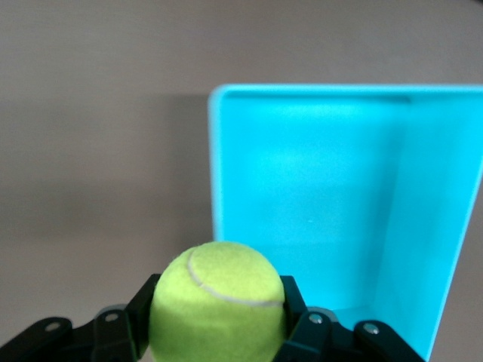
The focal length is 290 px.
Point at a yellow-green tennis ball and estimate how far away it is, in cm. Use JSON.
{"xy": [219, 302], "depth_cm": 11.4}
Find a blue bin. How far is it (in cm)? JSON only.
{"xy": [423, 227], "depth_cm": 35.5}
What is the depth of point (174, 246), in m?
0.373
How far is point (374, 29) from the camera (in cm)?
32.7
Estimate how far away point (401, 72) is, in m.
0.346
